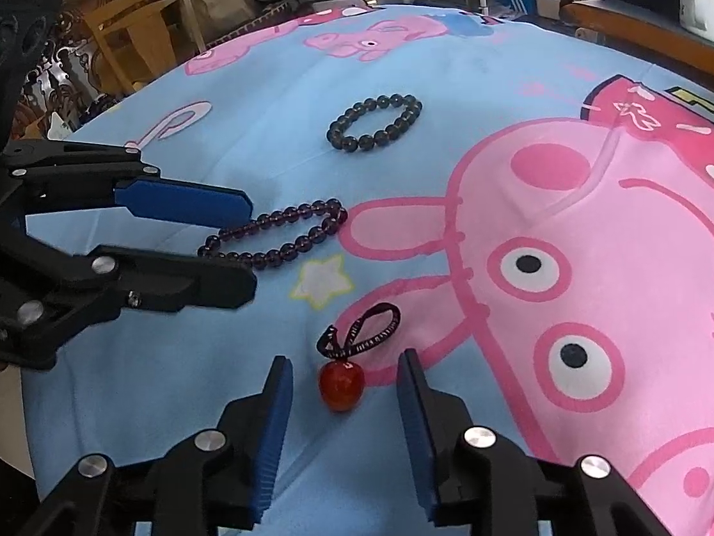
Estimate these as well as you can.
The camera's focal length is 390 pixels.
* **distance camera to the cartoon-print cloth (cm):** 28
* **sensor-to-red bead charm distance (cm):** 12
